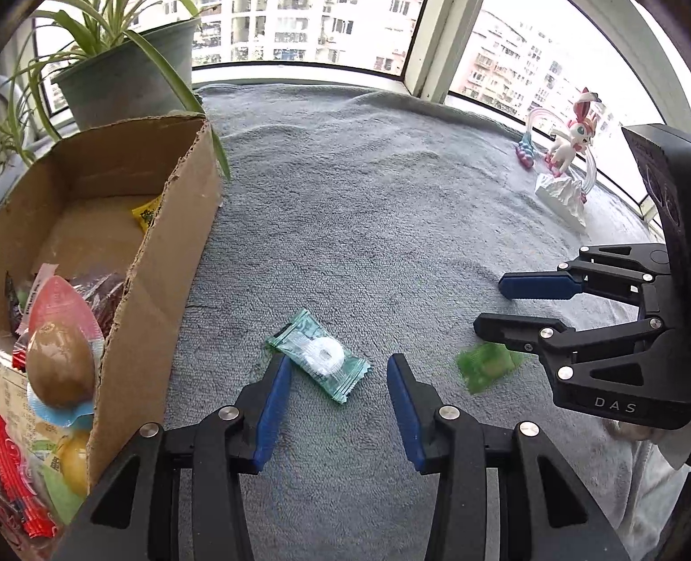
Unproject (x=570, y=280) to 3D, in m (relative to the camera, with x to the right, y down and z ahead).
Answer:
(0.138, -0.001, 0.127)

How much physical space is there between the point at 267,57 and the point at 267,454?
423 mm

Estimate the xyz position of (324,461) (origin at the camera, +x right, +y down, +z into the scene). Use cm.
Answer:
(-0.9, 8.0, 10.3)

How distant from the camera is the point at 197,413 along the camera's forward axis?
4.04 inches

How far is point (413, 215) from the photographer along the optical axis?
193mm

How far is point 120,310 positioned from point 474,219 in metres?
0.232

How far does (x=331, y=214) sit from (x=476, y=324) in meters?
0.115

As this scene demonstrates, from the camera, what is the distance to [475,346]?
146 mm

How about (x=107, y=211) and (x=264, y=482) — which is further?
(x=107, y=211)

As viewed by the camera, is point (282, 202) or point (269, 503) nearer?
point (269, 503)

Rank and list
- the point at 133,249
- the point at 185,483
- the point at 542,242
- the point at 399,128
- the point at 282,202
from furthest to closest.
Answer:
1. the point at 399,128
2. the point at 542,242
3. the point at 282,202
4. the point at 133,249
5. the point at 185,483

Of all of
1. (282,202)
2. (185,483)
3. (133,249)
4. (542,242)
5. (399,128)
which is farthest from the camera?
(399,128)

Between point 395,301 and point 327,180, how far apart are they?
106mm

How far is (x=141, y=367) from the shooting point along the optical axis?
0.244 feet

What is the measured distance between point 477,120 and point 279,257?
0.360m

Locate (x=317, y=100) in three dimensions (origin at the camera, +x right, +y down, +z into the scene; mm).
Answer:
(-32, -214, 275)

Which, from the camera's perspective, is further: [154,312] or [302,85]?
[302,85]

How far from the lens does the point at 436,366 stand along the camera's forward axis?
0.448 ft

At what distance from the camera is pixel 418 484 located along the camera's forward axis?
10.2cm

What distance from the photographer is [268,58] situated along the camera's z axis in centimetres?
27.6

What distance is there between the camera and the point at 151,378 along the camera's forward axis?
8.3 centimetres

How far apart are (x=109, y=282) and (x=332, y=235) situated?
12.6 centimetres

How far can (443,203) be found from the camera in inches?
8.17
